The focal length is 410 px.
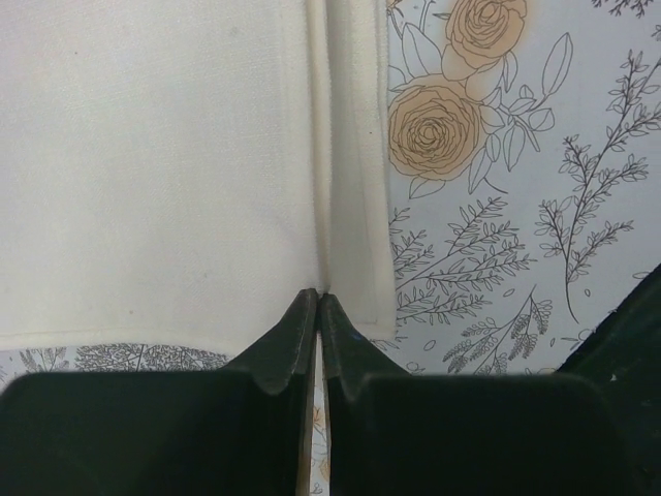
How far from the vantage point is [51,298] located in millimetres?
212

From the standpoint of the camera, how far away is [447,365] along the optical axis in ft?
0.695

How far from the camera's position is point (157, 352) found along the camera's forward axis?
22.4 cm

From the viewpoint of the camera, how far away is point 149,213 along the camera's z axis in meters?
0.180

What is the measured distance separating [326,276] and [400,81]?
0.273 ft

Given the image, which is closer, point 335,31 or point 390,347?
point 335,31

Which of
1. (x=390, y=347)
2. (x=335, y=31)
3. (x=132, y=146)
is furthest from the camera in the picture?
(x=390, y=347)

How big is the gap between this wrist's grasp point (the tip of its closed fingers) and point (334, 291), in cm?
4.1

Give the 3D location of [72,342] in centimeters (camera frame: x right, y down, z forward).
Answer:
(-14.1, 5.1, 22.6)

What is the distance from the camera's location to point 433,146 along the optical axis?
164mm

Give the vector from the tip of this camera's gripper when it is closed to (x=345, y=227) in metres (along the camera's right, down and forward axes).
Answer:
(0.011, -0.028, 0.028)

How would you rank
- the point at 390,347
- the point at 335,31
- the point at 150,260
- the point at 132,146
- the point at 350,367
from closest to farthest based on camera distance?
the point at 350,367
the point at 335,31
the point at 132,146
the point at 150,260
the point at 390,347

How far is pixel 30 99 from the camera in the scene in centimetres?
17.0

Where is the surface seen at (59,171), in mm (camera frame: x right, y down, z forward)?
(-118, -36, 181)

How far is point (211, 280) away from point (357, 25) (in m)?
0.123

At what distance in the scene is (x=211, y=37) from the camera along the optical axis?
0.145m

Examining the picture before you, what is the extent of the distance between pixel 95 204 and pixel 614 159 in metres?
0.219

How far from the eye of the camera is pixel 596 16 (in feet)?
0.451

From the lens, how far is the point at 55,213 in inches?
7.45

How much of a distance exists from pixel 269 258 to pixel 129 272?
73 mm

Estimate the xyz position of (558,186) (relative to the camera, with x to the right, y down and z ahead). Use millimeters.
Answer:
(96, -27, 164)

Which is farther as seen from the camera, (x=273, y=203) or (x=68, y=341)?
(x=68, y=341)

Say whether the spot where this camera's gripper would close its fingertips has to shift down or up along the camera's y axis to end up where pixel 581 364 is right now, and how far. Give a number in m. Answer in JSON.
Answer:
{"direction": "down", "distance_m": 0.038}

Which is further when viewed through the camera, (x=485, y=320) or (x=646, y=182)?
(x=485, y=320)

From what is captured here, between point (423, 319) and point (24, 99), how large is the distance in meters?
0.205

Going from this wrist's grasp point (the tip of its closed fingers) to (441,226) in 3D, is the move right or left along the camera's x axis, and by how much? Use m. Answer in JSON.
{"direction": "right", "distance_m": 0.054}

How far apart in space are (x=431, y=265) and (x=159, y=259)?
12.6 cm
